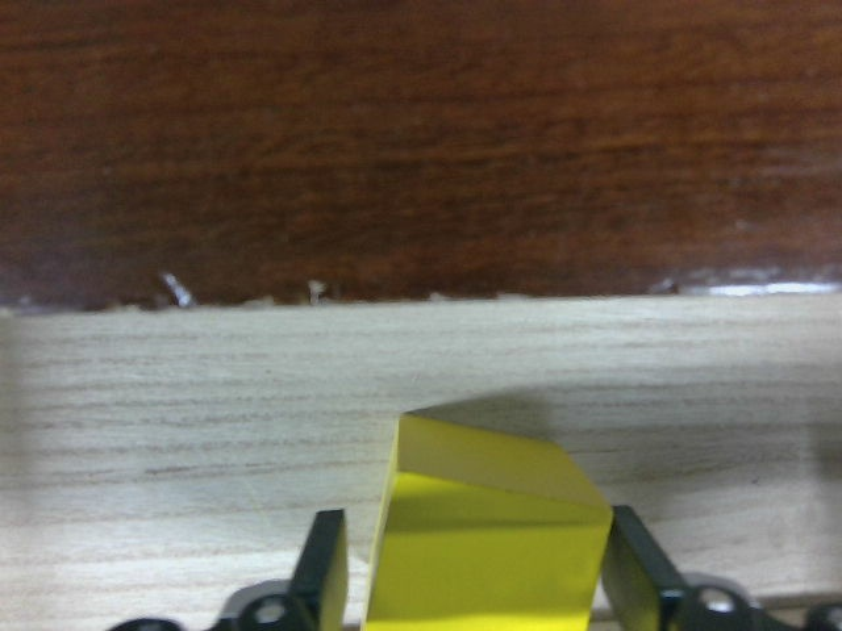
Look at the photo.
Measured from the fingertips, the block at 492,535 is 1.2 inches away.
